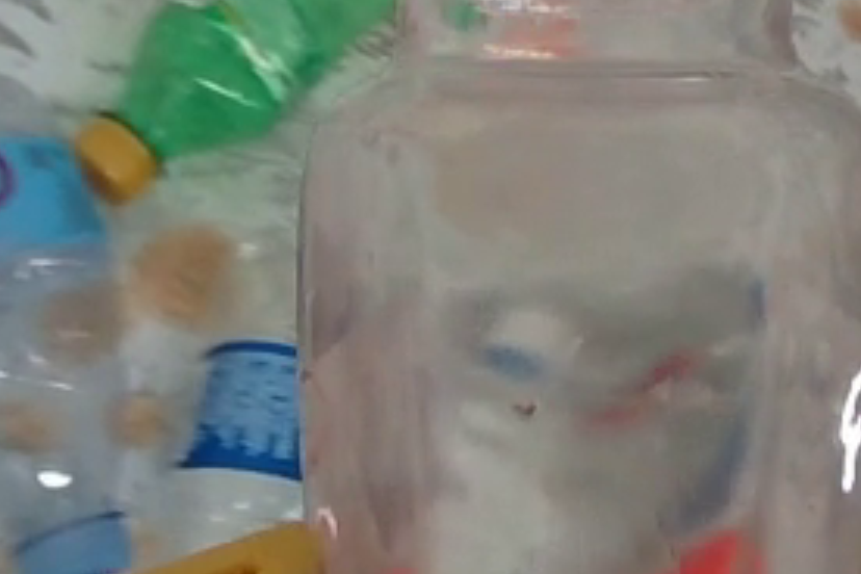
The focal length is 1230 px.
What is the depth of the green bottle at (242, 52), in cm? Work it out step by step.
Physical size ≈ 4.9 cm
Opposite edges: (198, 2), (288, 105)
Size in the image = sqrt((288 - 198)^2 + (105 - 2)^2) = 137 px
Depth = focal length * physical size / size in the image = 1230 * 4.9 / 137 = 44.0 cm
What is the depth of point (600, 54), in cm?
8.7
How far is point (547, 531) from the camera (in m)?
0.08
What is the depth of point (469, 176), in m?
0.08
